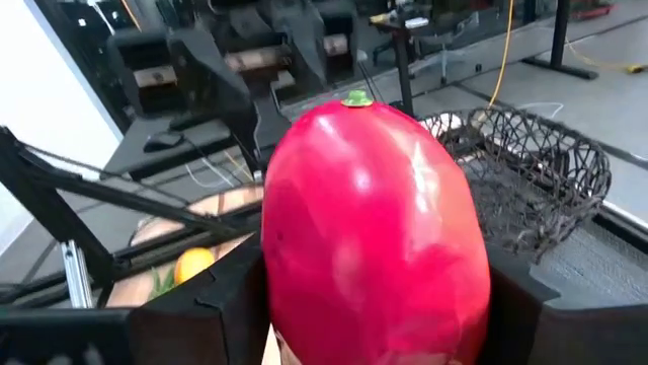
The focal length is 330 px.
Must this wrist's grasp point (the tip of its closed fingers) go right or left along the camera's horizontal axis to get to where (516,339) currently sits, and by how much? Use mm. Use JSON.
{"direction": "right", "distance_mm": 27}

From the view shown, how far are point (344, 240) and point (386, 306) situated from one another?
16 mm

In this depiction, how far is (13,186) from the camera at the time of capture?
460 millimetres

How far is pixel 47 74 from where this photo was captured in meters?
2.699

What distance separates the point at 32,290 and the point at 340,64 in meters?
0.709

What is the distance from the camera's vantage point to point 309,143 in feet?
0.260

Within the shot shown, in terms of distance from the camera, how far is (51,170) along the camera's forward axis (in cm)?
47.2

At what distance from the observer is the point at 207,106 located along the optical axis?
250mm

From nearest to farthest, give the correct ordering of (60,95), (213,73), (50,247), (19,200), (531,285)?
(531,285) < (213,73) < (19,200) < (50,247) < (60,95)

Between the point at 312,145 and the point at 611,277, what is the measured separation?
44.9 centimetres

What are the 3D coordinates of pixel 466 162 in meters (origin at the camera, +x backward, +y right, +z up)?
(-0.604, 0.251, 0.036)

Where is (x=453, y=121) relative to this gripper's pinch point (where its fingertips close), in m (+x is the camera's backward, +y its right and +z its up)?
(-0.545, 0.235, 0.140)

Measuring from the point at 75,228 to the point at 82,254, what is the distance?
1.95 inches

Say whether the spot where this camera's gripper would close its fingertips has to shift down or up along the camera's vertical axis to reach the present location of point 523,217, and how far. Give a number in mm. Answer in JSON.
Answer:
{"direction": "down", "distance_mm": 32}

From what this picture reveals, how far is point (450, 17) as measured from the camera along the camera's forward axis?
6.786ft

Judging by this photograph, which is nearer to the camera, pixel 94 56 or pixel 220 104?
pixel 220 104

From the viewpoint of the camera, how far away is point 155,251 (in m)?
0.601

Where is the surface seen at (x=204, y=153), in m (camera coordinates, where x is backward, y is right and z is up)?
(-0.890, -0.344, 0.078)

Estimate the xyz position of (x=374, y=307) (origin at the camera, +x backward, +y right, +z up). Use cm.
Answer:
(-6.7, 0.9, -2.6)

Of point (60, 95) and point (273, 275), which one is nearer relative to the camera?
point (273, 275)

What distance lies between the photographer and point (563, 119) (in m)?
2.180

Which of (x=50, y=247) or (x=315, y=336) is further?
(x=50, y=247)

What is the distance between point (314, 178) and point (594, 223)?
1.666ft

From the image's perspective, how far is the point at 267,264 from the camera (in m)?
0.081

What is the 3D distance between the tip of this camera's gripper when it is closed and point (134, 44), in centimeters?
20.5

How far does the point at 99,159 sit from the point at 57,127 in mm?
445

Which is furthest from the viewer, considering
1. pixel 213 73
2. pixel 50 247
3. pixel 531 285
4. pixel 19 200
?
pixel 50 247
